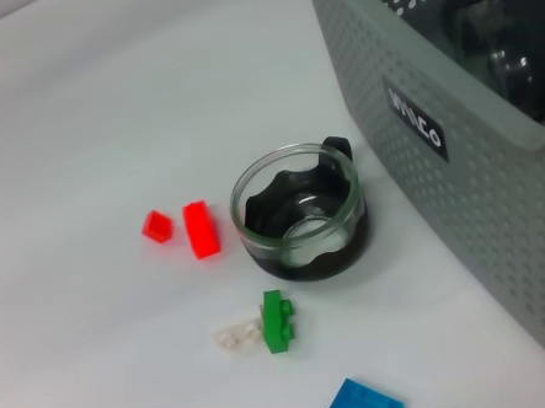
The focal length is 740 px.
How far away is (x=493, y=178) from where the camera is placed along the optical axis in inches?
11.80

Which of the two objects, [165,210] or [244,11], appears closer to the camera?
[165,210]

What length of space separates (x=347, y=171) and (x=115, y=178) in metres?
0.208

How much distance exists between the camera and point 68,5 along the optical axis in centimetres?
75.5

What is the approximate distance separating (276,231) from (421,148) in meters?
0.119

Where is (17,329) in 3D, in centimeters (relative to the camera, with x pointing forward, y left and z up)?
(48.0, 16.5, -8.2)

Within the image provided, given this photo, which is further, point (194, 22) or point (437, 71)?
point (194, 22)

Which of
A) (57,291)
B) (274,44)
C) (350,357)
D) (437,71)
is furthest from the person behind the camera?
(274,44)

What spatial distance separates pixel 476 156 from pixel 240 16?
38.2 centimetres

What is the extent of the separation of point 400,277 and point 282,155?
0.098m

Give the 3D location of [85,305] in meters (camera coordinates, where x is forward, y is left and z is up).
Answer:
(0.476, 0.120, -0.065)

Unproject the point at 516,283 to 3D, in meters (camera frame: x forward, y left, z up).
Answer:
(0.339, -0.108, -0.035)

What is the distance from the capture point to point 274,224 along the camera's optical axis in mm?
449

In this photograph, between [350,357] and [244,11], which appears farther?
[244,11]

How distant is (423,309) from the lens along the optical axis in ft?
1.307

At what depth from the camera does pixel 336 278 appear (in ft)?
1.404

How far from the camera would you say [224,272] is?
45.7 centimetres

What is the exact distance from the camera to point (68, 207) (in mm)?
545

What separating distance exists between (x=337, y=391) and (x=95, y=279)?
0.189 meters

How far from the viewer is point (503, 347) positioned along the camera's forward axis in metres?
0.371

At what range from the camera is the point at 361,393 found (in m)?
0.366

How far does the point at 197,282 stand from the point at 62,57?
0.334 m

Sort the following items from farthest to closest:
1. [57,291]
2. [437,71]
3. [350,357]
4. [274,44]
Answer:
1. [274,44]
2. [57,291]
3. [350,357]
4. [437,71]
